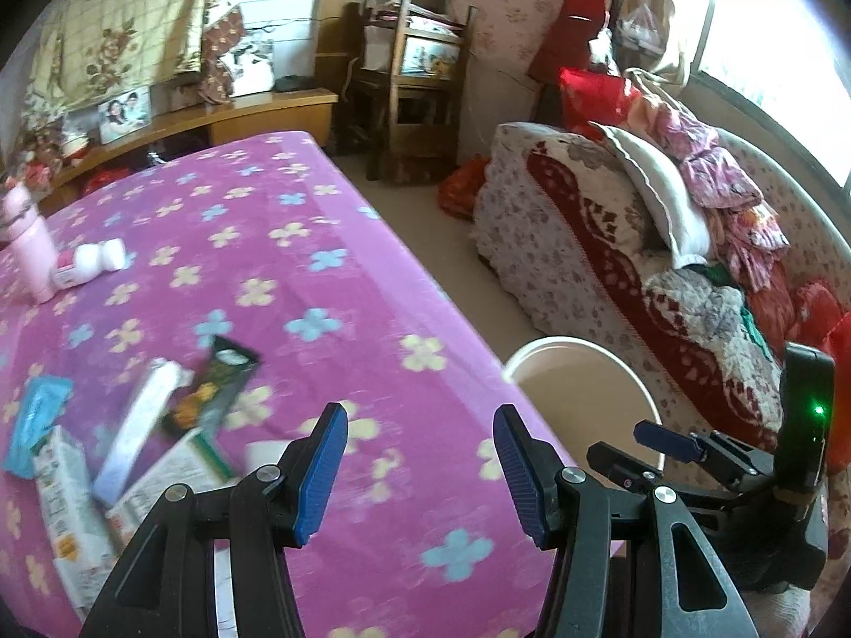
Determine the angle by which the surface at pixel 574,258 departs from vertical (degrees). 8
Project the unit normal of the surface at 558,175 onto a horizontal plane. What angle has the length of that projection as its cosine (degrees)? 20
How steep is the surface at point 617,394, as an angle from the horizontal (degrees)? 82
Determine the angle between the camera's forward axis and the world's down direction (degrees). 43
